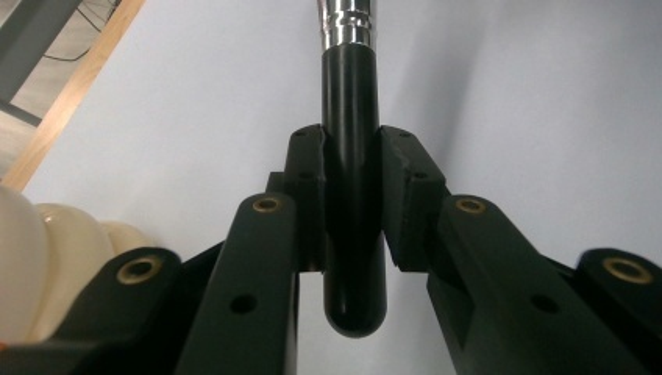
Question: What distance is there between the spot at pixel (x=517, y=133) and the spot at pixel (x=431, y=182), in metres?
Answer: They're about 0.111 m apart.

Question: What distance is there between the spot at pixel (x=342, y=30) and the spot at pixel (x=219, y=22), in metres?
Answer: They're about 0.231 m apart.

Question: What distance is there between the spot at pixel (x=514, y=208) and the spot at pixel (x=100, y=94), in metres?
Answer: They're about 0.354 m apart.

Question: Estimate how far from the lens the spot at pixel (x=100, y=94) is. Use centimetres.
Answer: Roughly 31.5 cm.

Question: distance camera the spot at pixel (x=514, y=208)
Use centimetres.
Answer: It's about 14.9 cm away.

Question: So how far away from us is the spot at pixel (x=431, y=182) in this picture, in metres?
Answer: It's 0.076 m away.

